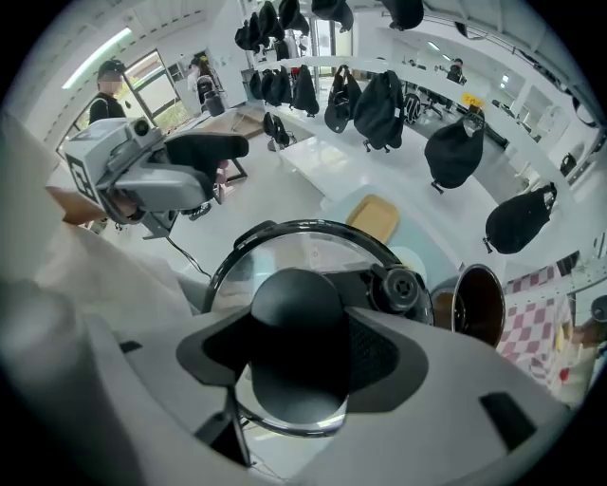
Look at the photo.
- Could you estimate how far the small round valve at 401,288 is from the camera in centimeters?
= 11
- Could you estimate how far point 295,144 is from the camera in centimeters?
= 139
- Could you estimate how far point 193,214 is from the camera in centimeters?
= 142
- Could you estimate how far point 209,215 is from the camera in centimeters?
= 138
